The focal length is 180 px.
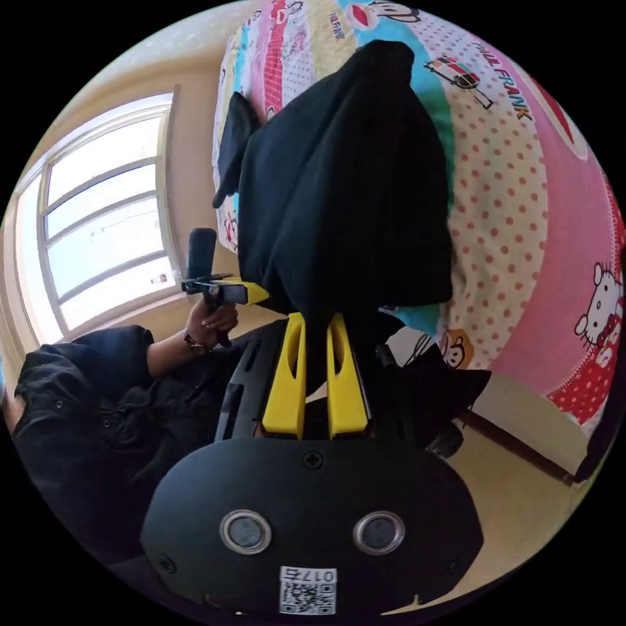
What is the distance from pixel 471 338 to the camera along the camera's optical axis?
0.15 metres

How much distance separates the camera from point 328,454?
0.05 m

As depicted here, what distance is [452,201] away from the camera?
0.392ft

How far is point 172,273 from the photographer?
1155 millimetres

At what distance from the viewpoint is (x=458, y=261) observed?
0.453ft

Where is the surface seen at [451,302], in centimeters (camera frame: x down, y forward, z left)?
(-1.8, 15.8, -14.3)

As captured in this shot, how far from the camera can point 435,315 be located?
0.18 meters

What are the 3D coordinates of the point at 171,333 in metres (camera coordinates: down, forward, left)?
(0.114, 1.279, 1.228)

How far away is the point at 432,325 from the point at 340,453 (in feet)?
0.64

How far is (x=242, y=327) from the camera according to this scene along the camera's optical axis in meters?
1.49

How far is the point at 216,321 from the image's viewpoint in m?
0.29

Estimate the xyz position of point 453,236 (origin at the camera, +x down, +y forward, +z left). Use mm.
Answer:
(-80, 133, -133)

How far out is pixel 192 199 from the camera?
0.94 metres
